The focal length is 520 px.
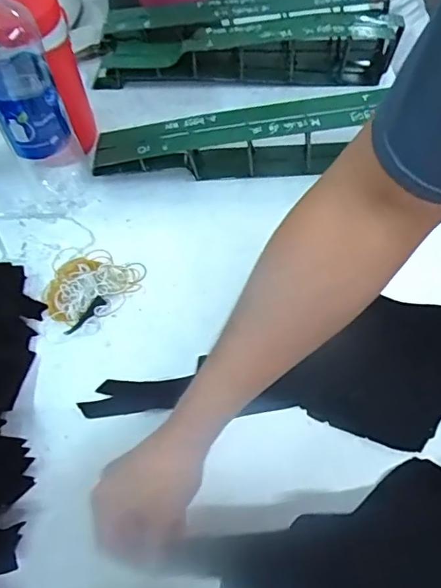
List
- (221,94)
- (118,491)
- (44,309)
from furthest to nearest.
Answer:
(221,94) → (44,309) → (118,491)

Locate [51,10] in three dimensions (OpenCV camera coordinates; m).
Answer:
(-0.214, -0.364, 0.680)

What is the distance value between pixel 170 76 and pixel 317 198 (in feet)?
1.95

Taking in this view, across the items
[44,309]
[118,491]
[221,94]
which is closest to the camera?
[118,491]

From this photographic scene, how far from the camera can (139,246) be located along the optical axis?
729 mm

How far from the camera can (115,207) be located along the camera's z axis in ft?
2.52

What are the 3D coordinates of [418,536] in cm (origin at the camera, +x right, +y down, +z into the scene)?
(18.8, 23.1, 47.7)

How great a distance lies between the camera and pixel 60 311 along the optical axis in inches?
26.62

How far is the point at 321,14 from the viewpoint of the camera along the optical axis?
82.0cm

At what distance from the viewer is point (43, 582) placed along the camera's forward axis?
0.53m

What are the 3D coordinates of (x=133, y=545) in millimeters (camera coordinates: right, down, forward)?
(-73, 214, 449)

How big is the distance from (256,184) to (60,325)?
1.116 feet

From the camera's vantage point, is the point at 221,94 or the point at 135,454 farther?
the point at 221,94

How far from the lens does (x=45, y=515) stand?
57.1cm

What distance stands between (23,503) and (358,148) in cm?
50.2

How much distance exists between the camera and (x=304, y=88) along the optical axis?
0.86 metres

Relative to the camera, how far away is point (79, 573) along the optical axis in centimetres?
53.5

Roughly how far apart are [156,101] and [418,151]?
687 millimetres

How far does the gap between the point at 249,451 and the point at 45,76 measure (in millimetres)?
508

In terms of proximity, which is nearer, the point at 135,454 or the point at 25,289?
the point at 135,454

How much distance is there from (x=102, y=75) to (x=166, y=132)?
0.831ft

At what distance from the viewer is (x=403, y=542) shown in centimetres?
48.1

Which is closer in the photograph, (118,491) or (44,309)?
(118,491)
